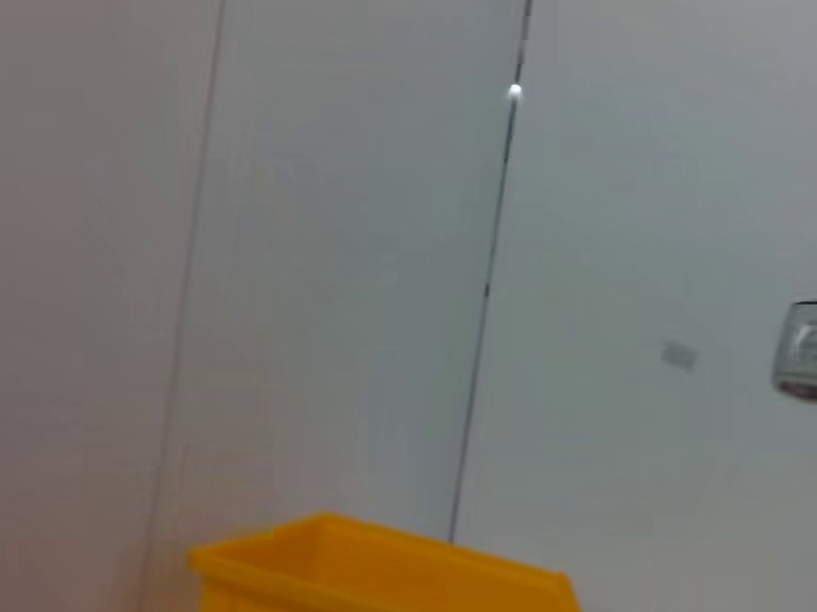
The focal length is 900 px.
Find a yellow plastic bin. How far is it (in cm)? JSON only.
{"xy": [326, 591], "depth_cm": 47.3}
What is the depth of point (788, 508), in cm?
77.4
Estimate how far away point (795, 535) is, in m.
0.771
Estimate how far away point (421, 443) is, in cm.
83.6
